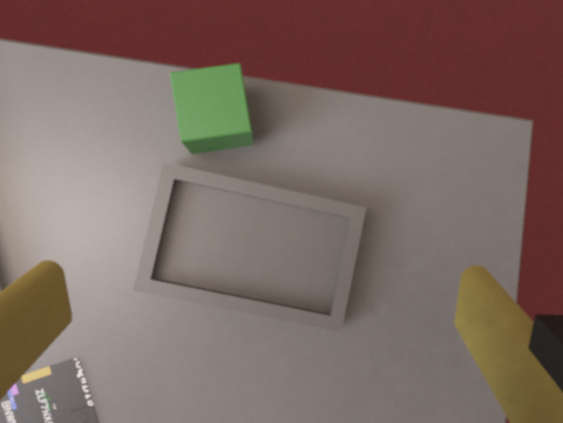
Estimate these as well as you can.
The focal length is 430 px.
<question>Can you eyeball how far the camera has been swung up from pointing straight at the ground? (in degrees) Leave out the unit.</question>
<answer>4</answer>
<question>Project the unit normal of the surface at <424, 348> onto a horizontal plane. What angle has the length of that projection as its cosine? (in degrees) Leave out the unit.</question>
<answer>90</answer>
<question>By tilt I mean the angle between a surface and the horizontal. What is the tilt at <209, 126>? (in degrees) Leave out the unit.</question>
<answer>0</answer>
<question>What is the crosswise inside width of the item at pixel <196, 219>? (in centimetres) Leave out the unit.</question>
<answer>6</answer>
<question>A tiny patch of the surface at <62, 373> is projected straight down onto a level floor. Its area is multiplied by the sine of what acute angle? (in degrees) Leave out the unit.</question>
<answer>90</answer>
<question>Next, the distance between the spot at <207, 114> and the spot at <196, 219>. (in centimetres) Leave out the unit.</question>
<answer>6</answer>
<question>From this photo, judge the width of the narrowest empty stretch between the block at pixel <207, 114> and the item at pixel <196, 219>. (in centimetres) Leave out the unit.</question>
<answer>1</answer>
